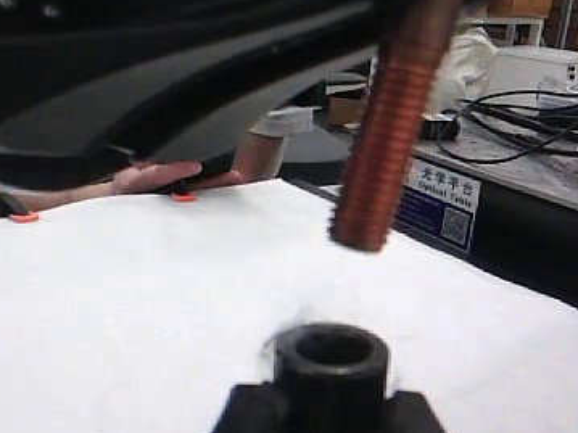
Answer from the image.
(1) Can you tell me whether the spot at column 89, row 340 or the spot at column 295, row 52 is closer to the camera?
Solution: The spot at column 295, row 52 is closest.
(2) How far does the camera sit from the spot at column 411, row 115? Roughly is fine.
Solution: Roughly 10 centimeters.
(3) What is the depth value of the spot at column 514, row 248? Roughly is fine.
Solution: It's 64 centimeters away.
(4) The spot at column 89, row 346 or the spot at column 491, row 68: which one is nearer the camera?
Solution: That would be the spot at column 89, row 346.
